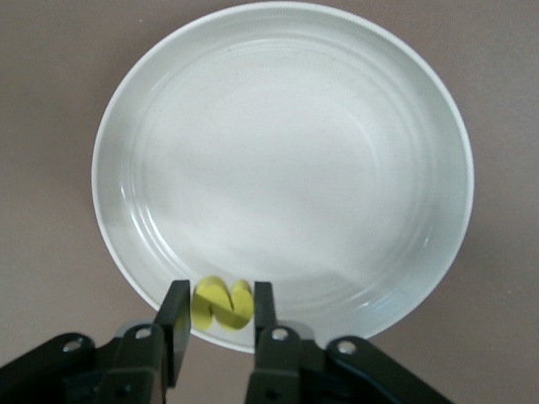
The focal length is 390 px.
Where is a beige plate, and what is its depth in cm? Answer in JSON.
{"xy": [283, 40], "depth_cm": 19.6}
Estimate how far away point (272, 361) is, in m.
0.104
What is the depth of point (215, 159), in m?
0.224
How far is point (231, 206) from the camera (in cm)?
23.2
